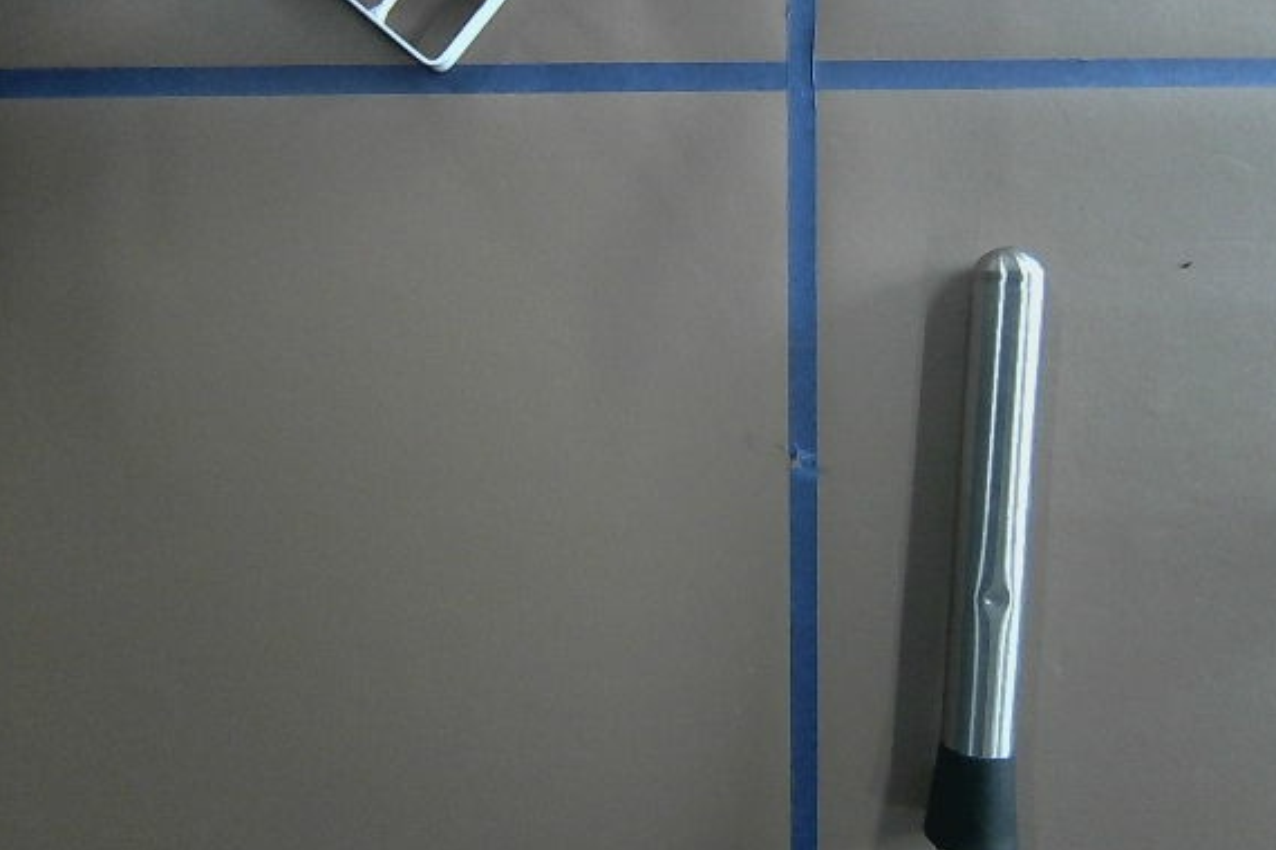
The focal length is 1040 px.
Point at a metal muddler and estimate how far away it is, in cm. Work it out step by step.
Position in the image: (974, 781)
Endpoints: (955, 549), (1026, 553)
Size in the image = √((1026 − 955)² + (553 − 549)²) = 71 px
True size ≈ 2.4 cm
Depth = focal length × true size ÷ size in the image = 1040 × 2.4 ÷ 71 = 35.2 cm
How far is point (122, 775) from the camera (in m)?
0.364
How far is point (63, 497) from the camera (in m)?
0.356
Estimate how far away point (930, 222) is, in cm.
36.1
